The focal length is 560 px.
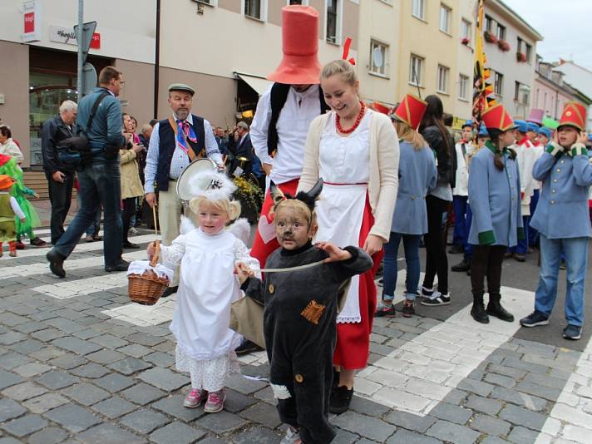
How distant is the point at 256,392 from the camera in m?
3.59

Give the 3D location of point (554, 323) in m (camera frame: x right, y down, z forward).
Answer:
(2.46, 0.97, 5.40)

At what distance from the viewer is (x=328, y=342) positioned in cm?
279

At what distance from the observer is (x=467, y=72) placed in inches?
1350

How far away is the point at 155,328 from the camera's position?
15.5ft

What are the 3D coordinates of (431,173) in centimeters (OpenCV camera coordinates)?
(130, -47, 546)

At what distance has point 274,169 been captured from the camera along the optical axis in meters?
4.07

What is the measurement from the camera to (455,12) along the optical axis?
1263 inches

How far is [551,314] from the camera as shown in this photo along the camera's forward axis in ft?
18.7

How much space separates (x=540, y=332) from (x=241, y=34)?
16.1 m

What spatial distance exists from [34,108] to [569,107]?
41.6 ft

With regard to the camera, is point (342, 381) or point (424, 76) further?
point (424, 76)

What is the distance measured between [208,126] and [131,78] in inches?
426

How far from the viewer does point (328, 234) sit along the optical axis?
3374 millimetres

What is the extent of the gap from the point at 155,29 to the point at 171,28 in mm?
661

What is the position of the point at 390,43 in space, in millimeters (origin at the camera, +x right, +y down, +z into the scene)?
(4471, -8454, 26808)

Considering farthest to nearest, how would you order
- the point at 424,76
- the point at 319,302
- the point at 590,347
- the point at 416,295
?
the point at 424,76
the point at 416,295
the point at 590,347
the point at 319,302

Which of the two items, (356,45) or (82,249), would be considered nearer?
(82,249)

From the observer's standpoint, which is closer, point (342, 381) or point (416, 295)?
point (342, 381)

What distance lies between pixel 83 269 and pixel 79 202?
31.9 inches

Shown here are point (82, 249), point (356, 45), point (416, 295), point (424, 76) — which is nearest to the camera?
point (416, 295)

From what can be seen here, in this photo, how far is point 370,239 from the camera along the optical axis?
3.20 m

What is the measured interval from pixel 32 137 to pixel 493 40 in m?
29.6
